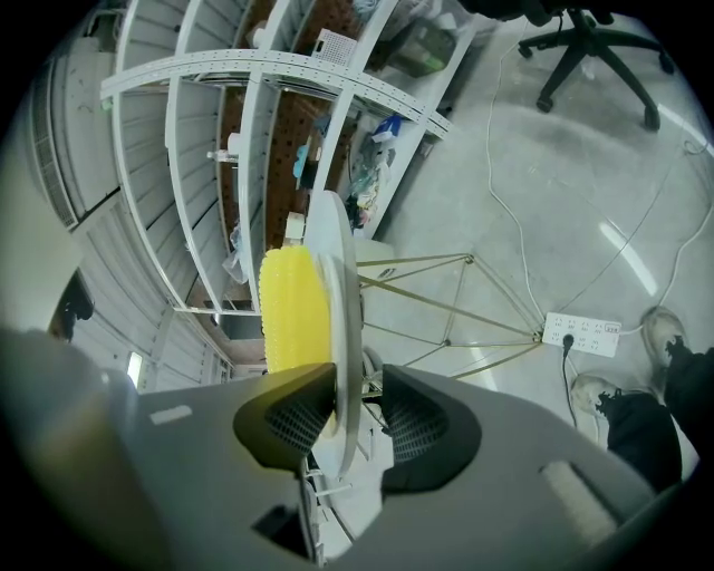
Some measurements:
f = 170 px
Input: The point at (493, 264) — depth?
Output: 526 mm
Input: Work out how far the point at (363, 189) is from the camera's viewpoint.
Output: 1088 mm
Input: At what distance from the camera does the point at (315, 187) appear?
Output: 853 mm
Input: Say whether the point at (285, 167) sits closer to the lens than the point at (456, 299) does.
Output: no
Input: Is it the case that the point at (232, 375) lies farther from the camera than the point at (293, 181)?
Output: yes
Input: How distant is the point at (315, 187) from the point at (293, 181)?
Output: 626 mm
